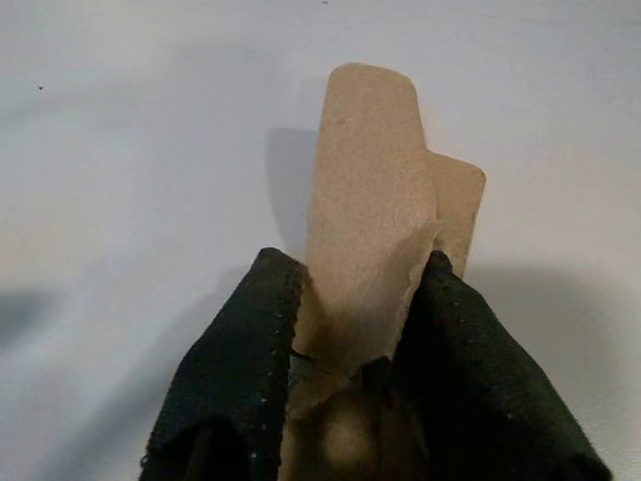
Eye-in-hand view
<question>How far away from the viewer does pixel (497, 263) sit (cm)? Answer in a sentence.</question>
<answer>Its depth is about 10.9 cm.</answer>
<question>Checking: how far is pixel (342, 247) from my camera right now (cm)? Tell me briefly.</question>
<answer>Maybe 8.9 cm.</answer>
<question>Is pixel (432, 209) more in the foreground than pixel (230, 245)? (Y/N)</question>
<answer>Y</answer>
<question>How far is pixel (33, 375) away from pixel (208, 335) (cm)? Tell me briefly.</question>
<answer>6.2 cm or so.</answer>
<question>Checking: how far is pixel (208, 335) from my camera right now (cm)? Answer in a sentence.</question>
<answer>The depth is 6.5 cm.</answer>
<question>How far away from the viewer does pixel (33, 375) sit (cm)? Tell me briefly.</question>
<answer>Maybe 9.7 cm.</answer>
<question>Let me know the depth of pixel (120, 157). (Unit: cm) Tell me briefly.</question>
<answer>Estimated at 13.6 cm.</answer>
